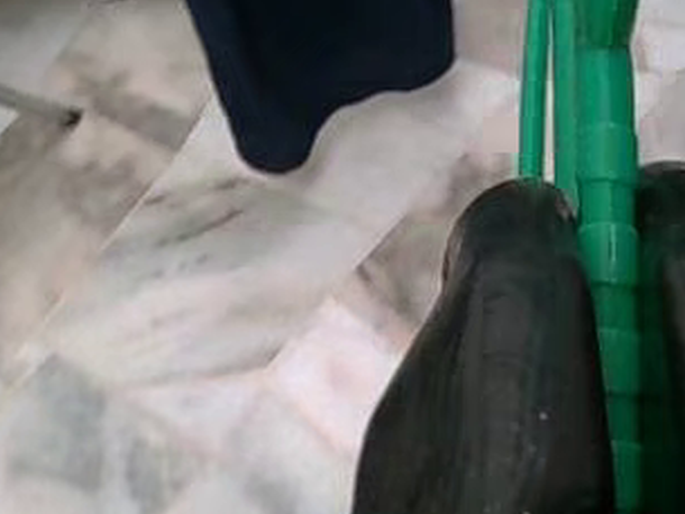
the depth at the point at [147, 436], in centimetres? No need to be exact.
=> about 94 centimetres
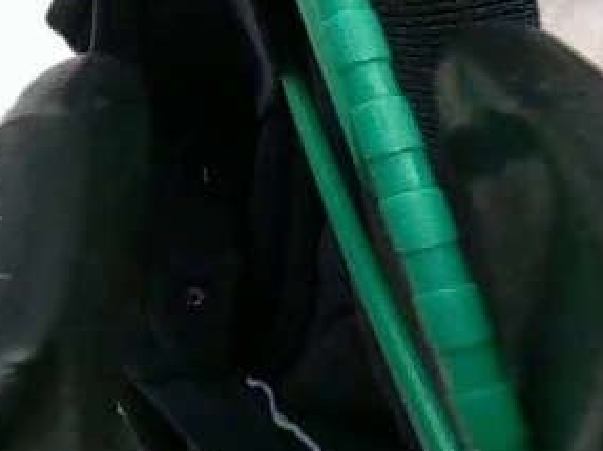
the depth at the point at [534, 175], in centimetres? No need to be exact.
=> about 7 centimetres
